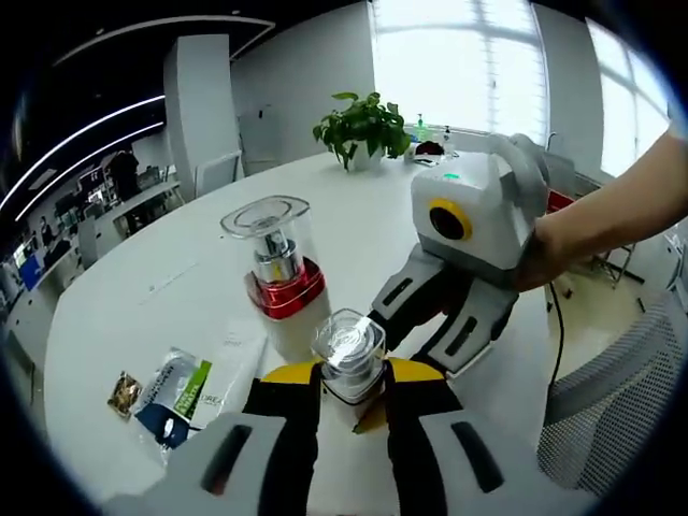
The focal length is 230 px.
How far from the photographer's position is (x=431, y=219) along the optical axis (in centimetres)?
12.2

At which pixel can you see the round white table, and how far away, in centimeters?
(161, 269), 37.6 centimeters

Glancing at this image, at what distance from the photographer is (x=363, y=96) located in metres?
2.008

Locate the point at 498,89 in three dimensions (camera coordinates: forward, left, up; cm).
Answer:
(131.7, -137.5, 154.9)

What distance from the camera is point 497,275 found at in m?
0.111

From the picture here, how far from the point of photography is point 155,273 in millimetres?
363

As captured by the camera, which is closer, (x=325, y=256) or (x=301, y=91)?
(x=325, y=256)

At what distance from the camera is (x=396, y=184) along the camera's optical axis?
0.695 m

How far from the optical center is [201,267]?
37.2 centimetres

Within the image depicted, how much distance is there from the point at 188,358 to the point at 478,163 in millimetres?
332

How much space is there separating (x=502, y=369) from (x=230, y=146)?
3.207 m

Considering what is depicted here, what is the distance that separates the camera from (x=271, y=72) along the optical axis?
2.233m

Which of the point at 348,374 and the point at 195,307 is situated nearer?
the point at 348,374

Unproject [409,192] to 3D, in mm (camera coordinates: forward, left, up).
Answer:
(619, -170, 185)

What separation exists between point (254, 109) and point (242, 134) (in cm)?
51.9

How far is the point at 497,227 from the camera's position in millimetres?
91

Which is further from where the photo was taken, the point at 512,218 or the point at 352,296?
the point at 352,296

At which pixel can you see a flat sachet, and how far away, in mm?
(177,389), 162 mm

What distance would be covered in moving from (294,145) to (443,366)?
3.150m
